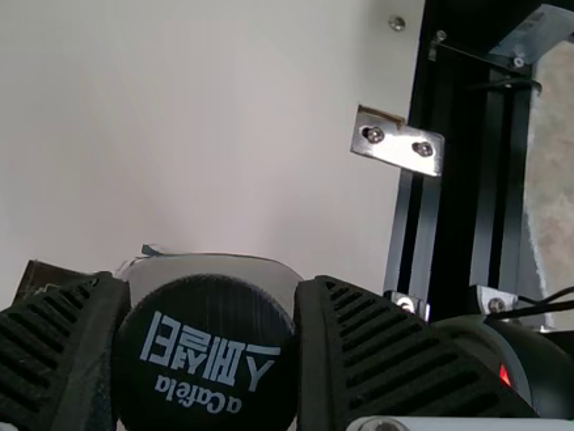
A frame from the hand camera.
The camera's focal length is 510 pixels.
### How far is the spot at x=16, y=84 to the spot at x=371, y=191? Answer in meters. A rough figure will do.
0.24 m

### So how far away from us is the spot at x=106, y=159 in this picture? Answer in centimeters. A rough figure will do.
32 cm

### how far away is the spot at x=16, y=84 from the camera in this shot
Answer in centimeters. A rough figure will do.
31 cm

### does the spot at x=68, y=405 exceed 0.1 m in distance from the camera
No

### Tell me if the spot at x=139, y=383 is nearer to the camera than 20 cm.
Yes

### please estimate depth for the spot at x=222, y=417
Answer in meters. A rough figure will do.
0.10 m

